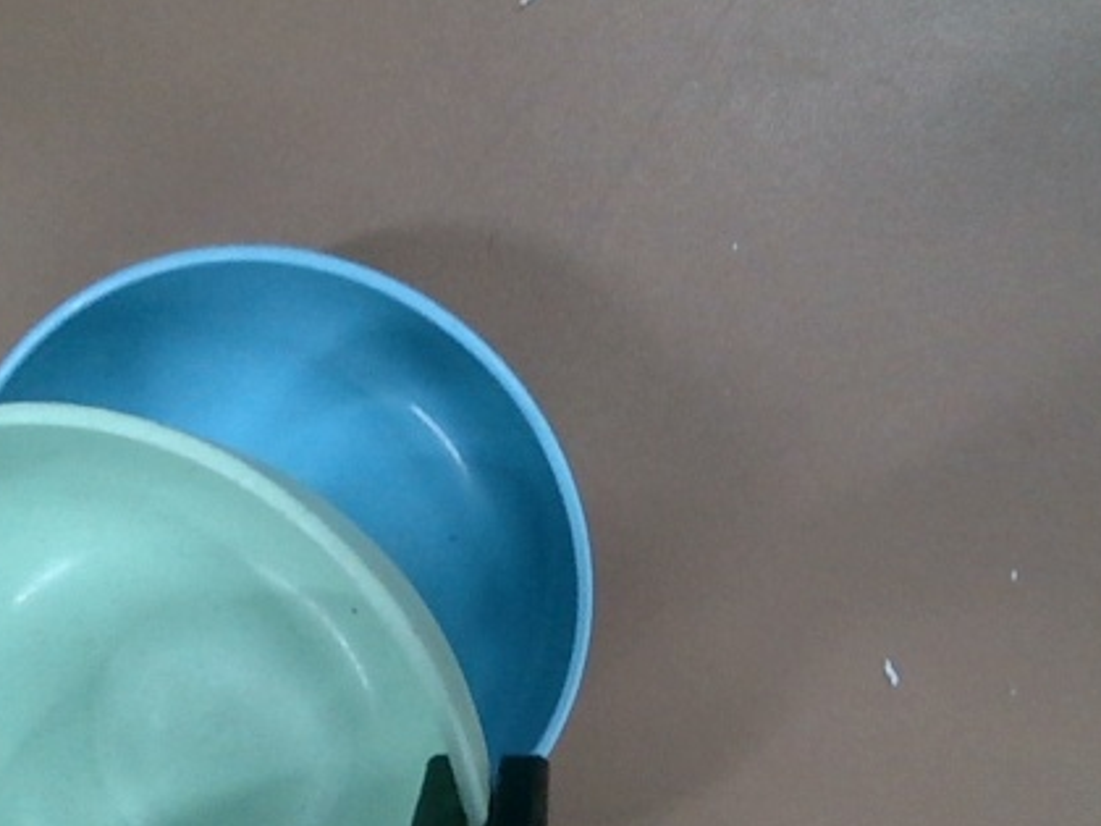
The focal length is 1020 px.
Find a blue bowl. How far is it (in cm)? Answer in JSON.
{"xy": [305, 360], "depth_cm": 23.9}
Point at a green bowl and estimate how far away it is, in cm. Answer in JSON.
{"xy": [61, 675], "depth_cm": 18.8}
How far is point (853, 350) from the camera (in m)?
0.24
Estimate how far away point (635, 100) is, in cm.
23.7
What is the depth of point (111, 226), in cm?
25.1
